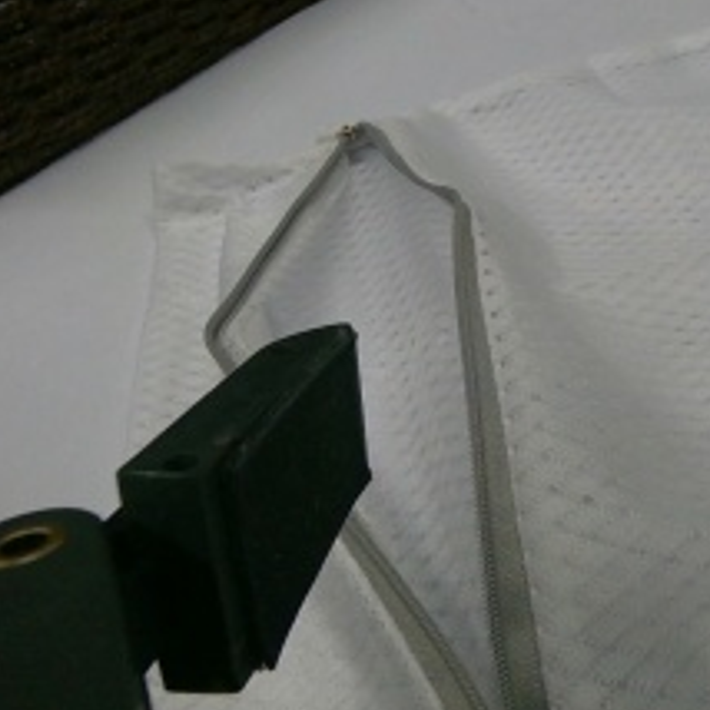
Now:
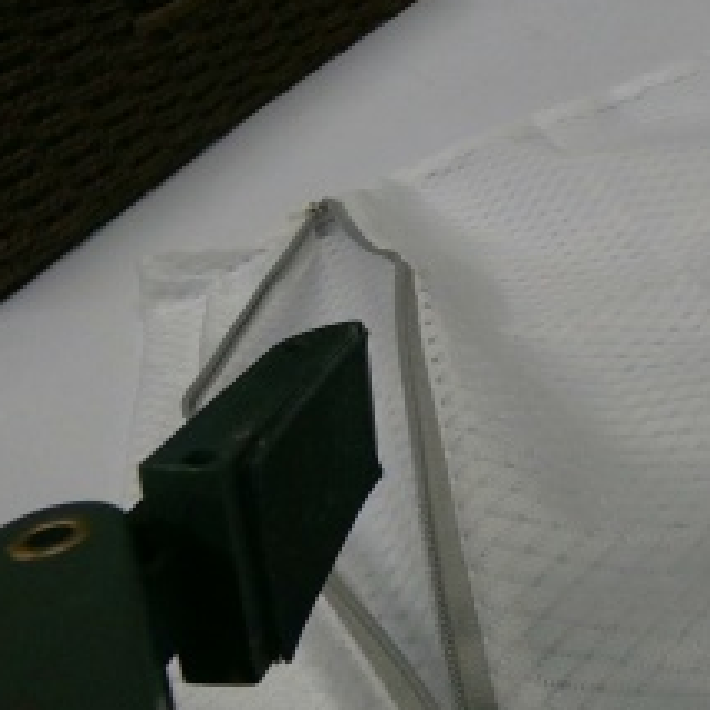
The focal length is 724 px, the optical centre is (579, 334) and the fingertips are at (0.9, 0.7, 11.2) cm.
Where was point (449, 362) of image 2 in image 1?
[510, 319]
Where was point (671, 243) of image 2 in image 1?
out of view
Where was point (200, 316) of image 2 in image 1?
[219, 236]
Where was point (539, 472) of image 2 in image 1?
[603, 450]
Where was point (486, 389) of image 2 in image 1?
[547, 353]
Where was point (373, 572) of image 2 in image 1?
[401, 533]
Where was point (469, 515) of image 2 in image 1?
[527, 491]
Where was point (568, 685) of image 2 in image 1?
[627, 686]
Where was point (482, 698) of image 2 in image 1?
[532, 692]
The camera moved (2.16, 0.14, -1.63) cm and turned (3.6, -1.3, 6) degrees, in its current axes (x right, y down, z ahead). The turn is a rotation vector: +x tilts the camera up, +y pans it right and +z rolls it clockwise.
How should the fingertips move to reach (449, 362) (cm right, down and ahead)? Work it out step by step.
Match in image 1: (510, 319)
Lens distortion: small
Corrected for the turn = (510, 319) rotated by (-3.6, 1.3, -6) degrees = (528, 371)
Parallax in x = 528 - 449 = 79 px
Pixels from centre = 528 - 579 = -51 px
Depth = (focal length · move right - pixels from centre · move ahead) / parallax = (724 · 2.16 - (-51) · (-1.63)) / 79 = (1563.84 - 83.13) / 79 = 1480.71 / 79 = 18.7 cm
Right of the camera = (x - centre x) · depth / focal length = (449 - 579) · 18.7 / 724 = -3.4 cm
Down from the camera = (y - centre y) · depth / focal length = (362 - 334) · 18.7 / 724 = 0.7 cm
From the fingertips = (right, down, depth) - fingertips = (-3.4, 0.7, 18.7) - (0.9, 0.7, 11.2) = (-4.3, 0.0, 7.5) cm
Between the fingers? no
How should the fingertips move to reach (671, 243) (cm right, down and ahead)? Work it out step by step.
Match in image 1: out of view, so can't triangulate
Depth by eye ≈ 25.8 cm
Right of the camera = (x - centre x) · depth / focal length = (671 - 579) · 25.8 / 724 = 3.3 cm
Down from the camera = (y - centre y) · depth / focal length = (243 - 334) · 25.8 / 724 = -3.2 cm
From the fingertips = (right, down, depth) - fingertips = (3.3, -3.2, 25.8) - (0.9, 0.7, 11.2) = (2.4, -3.9, 14.6) cm
Between the fingers? no
